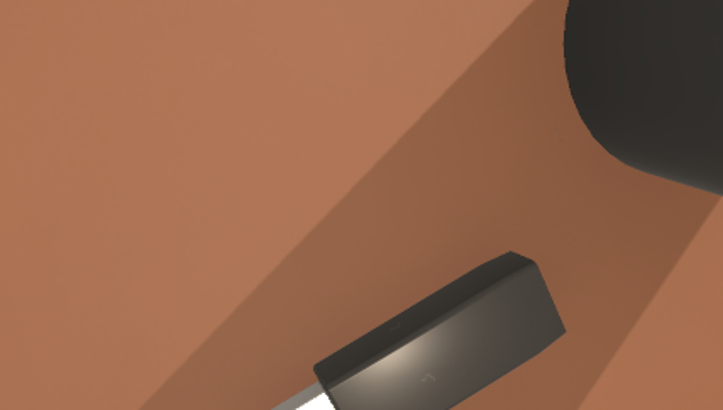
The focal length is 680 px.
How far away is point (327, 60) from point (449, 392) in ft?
0.187

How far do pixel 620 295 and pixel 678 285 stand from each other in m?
0.012

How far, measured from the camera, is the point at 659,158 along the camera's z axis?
109mm

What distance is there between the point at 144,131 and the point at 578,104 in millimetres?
72

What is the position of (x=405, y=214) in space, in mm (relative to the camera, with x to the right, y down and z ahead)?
(7, 2, 116)

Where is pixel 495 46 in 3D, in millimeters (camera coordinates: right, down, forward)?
(22, -26, 116)

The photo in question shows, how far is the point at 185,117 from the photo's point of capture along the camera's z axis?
0.103m

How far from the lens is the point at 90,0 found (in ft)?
0.319

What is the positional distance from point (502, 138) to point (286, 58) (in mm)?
39

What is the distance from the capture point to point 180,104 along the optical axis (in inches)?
4.05

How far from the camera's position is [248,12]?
0.104 meters

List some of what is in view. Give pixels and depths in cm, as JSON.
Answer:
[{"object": "plug", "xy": [417, 365], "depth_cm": 11.0}]

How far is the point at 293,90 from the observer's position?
0.108 meters

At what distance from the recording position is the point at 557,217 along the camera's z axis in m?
0.125

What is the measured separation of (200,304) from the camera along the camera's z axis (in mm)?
108
